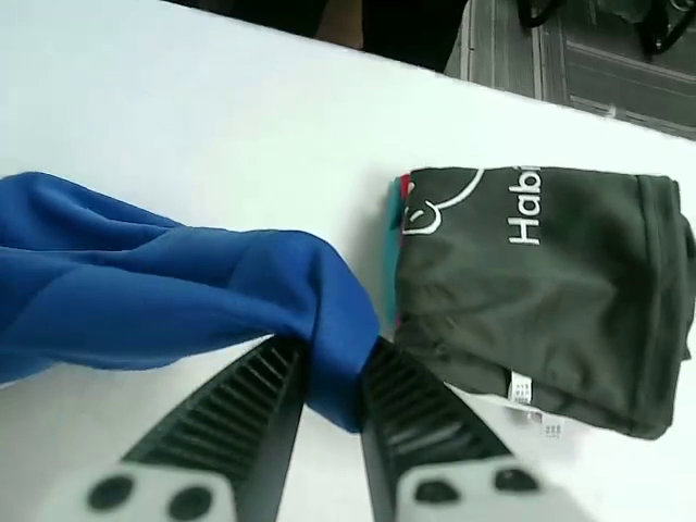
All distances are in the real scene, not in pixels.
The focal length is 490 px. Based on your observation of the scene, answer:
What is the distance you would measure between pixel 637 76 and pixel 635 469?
65.39 inches

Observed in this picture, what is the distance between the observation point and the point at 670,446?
13.29 inches

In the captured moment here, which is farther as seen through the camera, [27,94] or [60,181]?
[27,94]

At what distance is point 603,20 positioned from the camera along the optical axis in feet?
5.59

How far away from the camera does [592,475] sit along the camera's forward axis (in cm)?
32.0

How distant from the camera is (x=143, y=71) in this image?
0.38 metres

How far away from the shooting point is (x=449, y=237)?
0.29 m

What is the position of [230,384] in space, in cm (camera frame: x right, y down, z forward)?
(-2.8, 2.6, 10.5)

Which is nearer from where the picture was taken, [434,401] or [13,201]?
[434,401]

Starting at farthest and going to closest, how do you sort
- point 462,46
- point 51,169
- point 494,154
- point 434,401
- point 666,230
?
point 462,46, point 494,154, point 51,169, point 666,230, point 434,401

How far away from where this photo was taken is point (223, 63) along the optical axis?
15.61 inches

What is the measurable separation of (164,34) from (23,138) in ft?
0.45

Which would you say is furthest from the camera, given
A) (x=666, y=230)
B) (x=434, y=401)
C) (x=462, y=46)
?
(x=462, y=46)

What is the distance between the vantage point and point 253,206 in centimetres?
35.3

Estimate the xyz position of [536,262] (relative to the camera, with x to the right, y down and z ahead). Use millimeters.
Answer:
(104, 1, 287)

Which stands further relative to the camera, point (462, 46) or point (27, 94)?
point (462, 46)

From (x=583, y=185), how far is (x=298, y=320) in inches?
9.52

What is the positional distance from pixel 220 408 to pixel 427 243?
21.1cm

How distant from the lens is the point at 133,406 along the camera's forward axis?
288mm

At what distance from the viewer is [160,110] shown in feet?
1.22

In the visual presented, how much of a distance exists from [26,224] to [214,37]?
8.38 inches

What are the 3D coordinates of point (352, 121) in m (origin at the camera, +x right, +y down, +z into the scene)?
(-0.005, -0.114, 0.398)

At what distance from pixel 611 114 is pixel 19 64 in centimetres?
158.2
